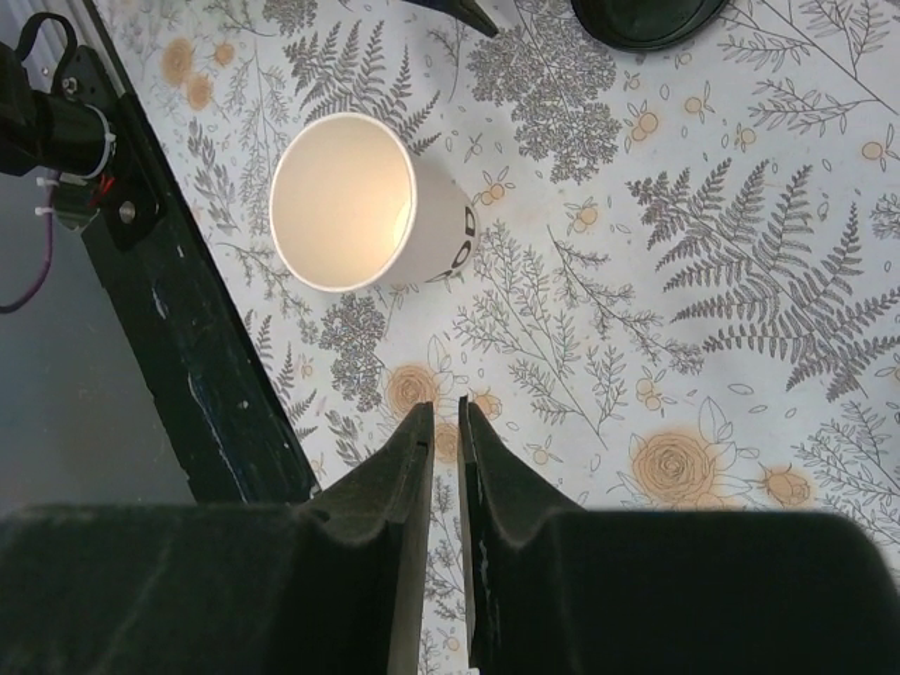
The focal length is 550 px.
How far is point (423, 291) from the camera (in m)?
0.376
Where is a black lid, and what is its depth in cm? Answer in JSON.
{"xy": [626, 24], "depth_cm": 31.0}
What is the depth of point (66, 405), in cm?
56.0
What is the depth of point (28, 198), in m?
0.576
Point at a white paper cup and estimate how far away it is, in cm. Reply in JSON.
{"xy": [363, 214], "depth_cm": 33.5}
